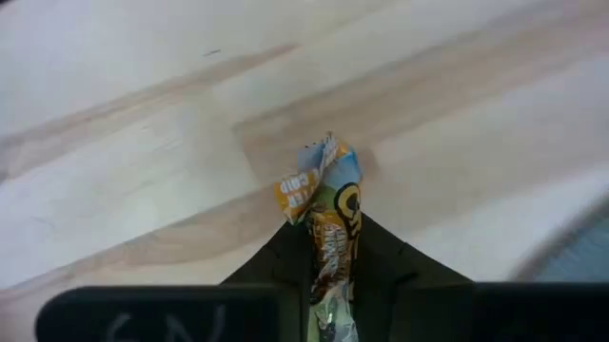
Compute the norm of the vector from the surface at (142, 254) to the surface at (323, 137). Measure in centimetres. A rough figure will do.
9 centimetres
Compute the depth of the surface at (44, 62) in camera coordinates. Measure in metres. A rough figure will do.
0.11 metres
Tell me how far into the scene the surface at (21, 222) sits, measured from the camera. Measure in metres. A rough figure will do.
0.13 metres
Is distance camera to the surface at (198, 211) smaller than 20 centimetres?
yes
